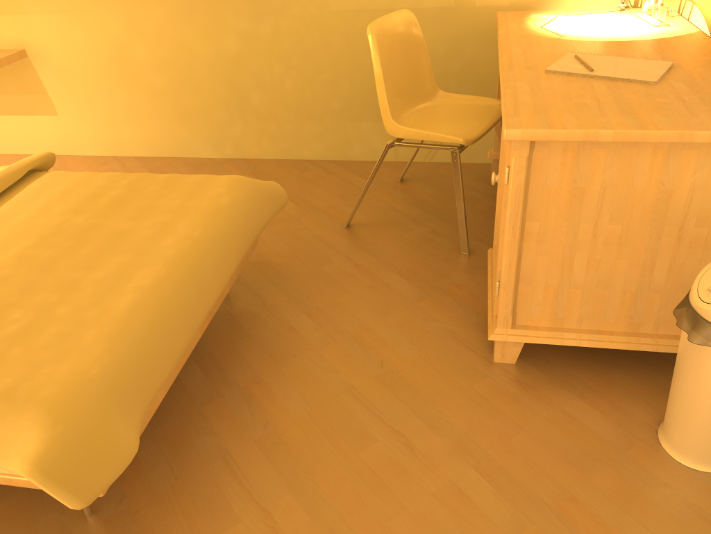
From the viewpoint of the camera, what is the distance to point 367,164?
3102mm

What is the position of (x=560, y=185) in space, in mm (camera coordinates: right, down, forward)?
(501, -199, 1503)

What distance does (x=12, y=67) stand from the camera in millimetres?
3216

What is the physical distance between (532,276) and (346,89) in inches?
65.3

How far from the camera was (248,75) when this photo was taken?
3010 mm

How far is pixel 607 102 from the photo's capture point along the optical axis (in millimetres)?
1524

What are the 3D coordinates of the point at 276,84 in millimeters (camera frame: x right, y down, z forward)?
(-385, -891, 3009)

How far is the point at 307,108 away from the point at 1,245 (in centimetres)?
170

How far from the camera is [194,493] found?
1477 millimetres

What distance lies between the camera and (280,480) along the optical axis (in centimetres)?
149

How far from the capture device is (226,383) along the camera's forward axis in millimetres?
1797

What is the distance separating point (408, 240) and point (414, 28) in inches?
32.6

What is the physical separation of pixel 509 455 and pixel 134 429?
882 mm

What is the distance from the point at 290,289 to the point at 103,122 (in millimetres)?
1789

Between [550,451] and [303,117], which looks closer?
[550,451]

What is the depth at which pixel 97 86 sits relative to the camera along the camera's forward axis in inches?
125

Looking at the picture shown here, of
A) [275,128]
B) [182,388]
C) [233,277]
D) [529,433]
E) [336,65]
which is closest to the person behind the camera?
[529,433]

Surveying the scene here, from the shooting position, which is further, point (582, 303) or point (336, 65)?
point (336, 65)

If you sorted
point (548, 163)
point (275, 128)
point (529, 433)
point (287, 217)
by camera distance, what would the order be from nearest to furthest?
point (548, 163) → point (529, 433) → point (287, 217) → point (275, 128)

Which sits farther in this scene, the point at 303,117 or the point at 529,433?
the point at 303,117

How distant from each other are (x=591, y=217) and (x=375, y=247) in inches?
39.9

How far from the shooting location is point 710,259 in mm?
1537

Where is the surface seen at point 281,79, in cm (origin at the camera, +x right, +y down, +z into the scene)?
(-36, -91, 299)
